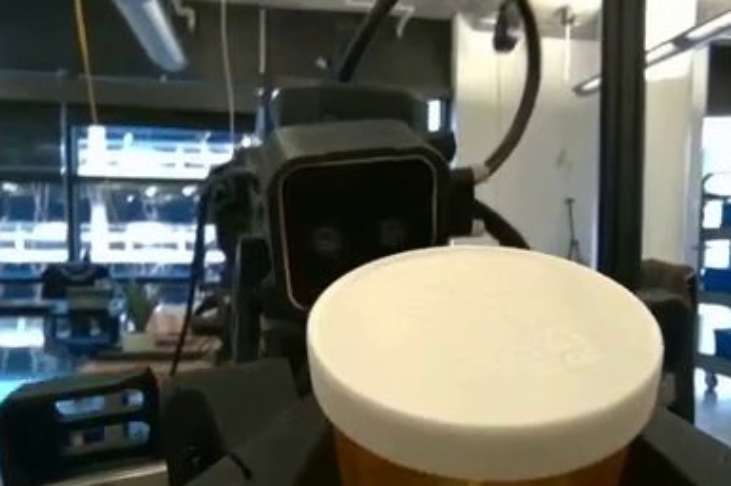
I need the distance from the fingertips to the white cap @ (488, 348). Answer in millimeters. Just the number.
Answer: 39
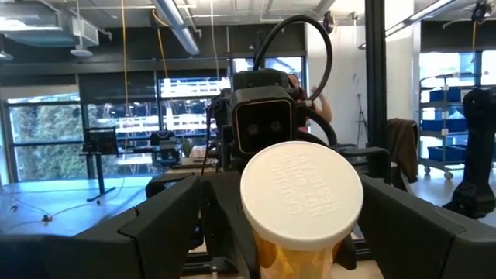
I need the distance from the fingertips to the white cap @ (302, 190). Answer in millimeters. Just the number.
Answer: 25
